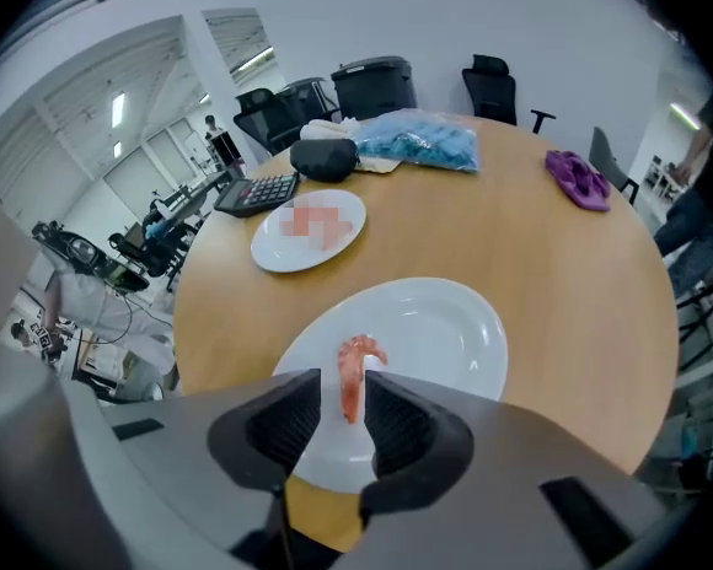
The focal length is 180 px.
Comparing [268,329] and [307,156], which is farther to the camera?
[307,156]

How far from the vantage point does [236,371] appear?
0.462ft

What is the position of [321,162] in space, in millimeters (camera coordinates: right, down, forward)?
(-52, -188, 251)

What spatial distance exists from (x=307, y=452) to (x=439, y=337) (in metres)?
0.120

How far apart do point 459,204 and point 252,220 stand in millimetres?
311

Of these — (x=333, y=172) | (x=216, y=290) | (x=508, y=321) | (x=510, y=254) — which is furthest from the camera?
(x=333, y=172)

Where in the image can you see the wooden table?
[546, 270]

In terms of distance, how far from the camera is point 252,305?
0.585 ft

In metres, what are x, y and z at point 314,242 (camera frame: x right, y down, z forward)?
(-0.048, -0.048, 0.205)

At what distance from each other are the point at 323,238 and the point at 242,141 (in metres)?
2.387

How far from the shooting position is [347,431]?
0.103 m

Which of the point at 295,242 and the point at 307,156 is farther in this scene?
the point at 307,156

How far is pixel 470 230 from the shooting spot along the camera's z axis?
0.179m

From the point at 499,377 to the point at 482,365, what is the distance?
0.014 metres

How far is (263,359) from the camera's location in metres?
0.144

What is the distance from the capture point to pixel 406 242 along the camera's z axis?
0.608 feet

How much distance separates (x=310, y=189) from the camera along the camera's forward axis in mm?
291

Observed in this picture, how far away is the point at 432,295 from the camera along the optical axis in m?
0.135
